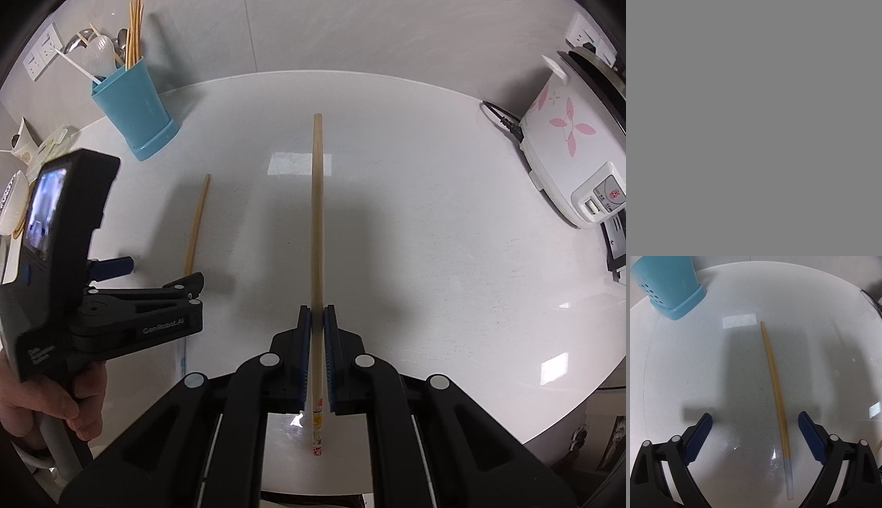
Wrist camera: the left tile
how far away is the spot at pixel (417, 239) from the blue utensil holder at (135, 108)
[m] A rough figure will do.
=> 0.36 meters
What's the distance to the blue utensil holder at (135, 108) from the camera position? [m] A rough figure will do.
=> 0.19 meters
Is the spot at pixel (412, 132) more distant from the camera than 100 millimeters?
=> Yes
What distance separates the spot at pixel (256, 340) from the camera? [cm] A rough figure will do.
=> 19 centimeters
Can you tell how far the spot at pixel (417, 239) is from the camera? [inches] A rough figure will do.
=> 9 inches
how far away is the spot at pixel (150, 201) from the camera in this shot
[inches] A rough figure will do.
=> 9 inches
